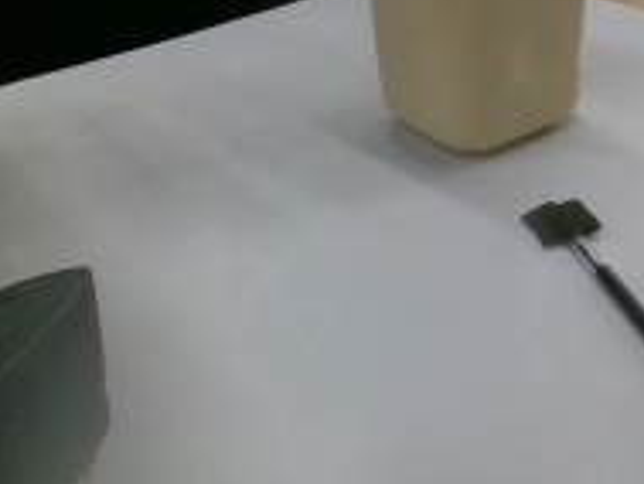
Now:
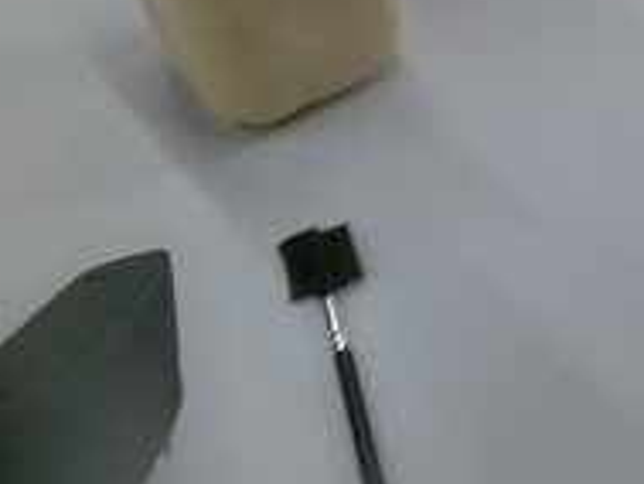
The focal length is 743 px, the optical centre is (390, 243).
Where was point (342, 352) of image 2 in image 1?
[602, 268]
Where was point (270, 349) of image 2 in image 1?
[536, 276]
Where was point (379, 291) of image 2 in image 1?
[613, 239]
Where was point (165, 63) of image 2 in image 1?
[385, 127]
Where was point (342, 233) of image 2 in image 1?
[576, 204]
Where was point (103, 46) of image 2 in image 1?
[331, 121]
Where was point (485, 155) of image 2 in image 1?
out of view
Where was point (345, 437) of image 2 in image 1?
[621, 322]
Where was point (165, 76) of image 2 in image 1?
[388, 134]
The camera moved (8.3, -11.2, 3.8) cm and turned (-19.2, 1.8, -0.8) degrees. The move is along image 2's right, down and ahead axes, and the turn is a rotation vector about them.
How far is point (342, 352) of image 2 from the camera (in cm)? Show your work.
Match in image 1: (602, 268)
Lens distortion: small
Corrected for the turn = (602, 268) rotated by (19.2, -1.8, 0.8) degrees = (587, 16)
Parallax in y = 16 - 352 = -336 px
Pixels from centre = 16 - 243 = -227 px
Depth = (focal length * move down - pixels from centre * move ahead) / parallax = (743 * (-11.2) - (-227) * 3.8) / (-336) = (-8321.6 - (-862.6)) / (-336) = -7459 / (-336) = 22.2 cm
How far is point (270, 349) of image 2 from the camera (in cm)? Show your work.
Match in image 1: (536, 276)
Lens distortion: small
Corrected for the turn = (536, 276) rotated by (19.2, -1.8, 0.8) degrees = (519, 23)
Parallax in y = 23 - 349 = -326 px
Pixels from centre = 23 - 243 = -220 px
Depth = (focal length * move down - pixels from centre * move ahead) / parallax = (743 * (-11.2) - (-220) * 3.8) / (-326) = (-8321.6 - (-836)) / (-326) = -7485.6 / (-326) = 23.0 cm
